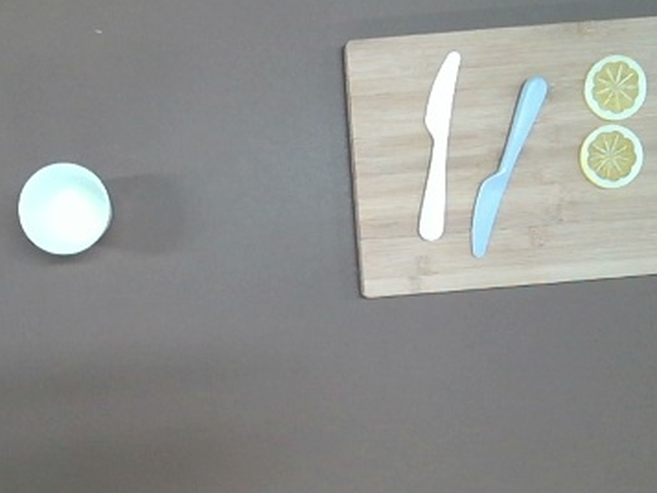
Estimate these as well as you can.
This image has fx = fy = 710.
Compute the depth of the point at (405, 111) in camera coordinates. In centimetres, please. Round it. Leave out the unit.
68
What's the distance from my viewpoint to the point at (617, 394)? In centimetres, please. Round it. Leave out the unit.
72
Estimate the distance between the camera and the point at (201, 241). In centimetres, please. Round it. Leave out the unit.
67
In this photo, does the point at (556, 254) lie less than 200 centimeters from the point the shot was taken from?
Yep.
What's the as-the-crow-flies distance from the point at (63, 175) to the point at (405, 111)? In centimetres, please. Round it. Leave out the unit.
31
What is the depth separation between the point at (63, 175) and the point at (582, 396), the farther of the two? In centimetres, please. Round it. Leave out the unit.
13
